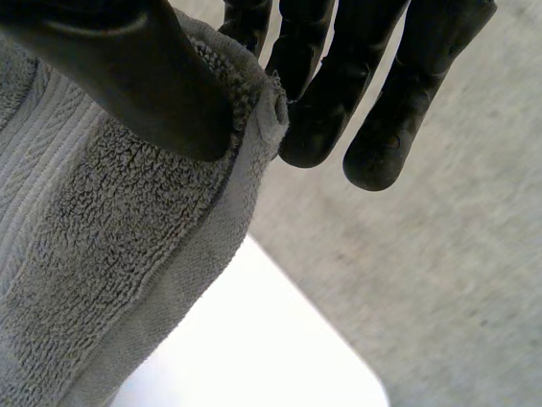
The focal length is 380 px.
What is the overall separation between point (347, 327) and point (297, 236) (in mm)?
194

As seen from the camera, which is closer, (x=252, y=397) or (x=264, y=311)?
(x=252, y=397)

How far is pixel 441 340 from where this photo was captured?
0.67 meters

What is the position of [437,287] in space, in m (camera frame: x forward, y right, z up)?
(0.657, 0.283, -0.142)

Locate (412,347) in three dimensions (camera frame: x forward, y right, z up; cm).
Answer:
(68.7, 25.1, -25.5)

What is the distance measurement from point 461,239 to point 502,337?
173mm

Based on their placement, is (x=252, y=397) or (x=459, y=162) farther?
(x=459, y=162)

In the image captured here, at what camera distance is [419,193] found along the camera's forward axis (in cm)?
64.1

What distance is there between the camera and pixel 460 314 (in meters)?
0.65

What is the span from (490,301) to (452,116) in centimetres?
30.8

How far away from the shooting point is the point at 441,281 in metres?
0.65

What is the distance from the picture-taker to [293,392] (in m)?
0.53

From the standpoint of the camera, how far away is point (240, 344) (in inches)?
20.44

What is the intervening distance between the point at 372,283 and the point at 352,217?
125 mm

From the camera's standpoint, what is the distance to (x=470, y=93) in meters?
0.59

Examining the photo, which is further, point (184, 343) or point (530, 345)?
point (530, 345)

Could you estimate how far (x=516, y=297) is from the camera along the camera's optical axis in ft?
2.04

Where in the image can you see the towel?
(76, 252)
